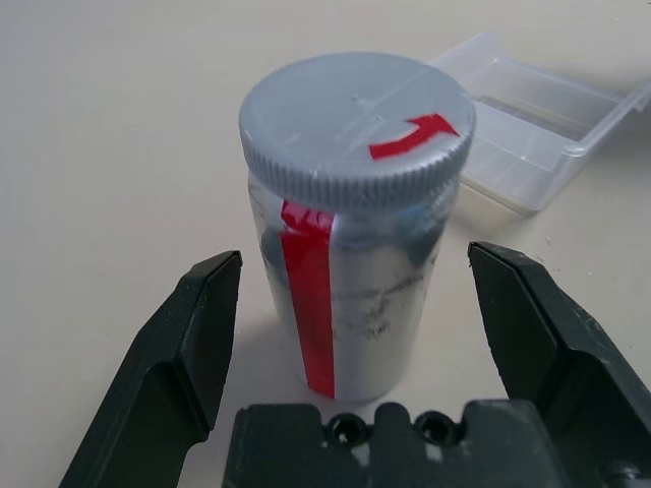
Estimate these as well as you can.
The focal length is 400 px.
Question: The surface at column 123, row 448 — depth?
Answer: 6.7 cm

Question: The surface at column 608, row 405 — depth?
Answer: 7.1 cm

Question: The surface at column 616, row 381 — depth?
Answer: 7.0 cm

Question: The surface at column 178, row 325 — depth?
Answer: 8.6 cm

